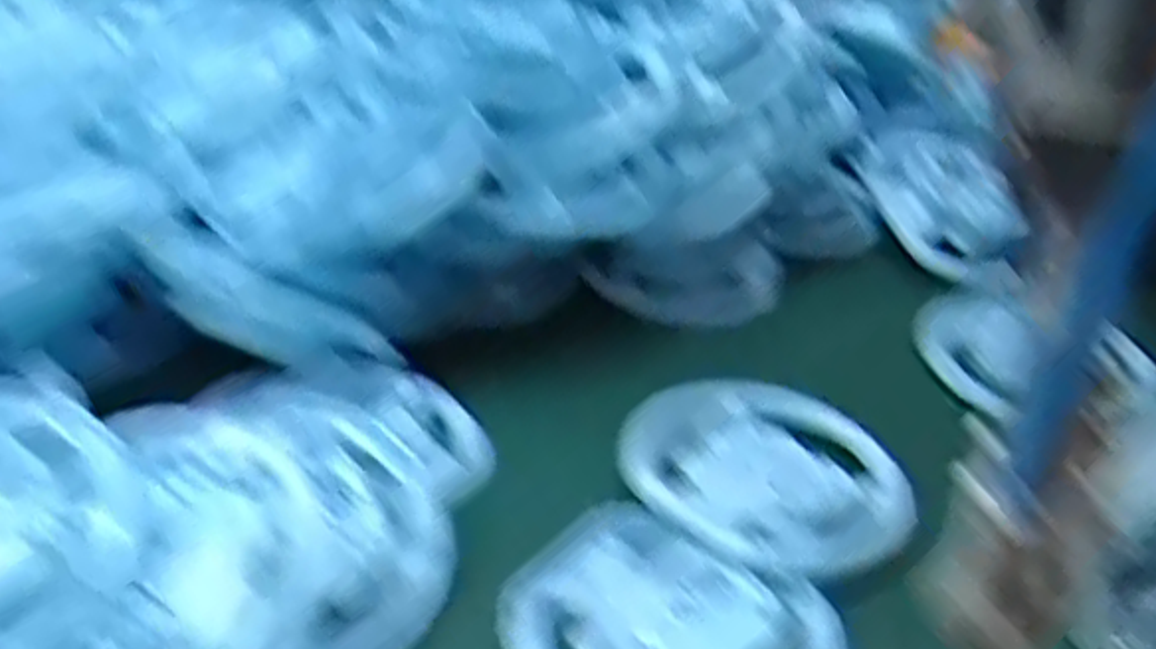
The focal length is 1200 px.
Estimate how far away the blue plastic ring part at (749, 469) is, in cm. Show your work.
Edges: (635, 408), (906, 544)
Physical size ≈ 11.6 cm
Size in the image = sqrt((906 - 635)^2 + (544 - 408)^2) = 303 px
Depth = focal length * physical size / size in the image = 1200 * 11.6 / 303 = 45.9 cm
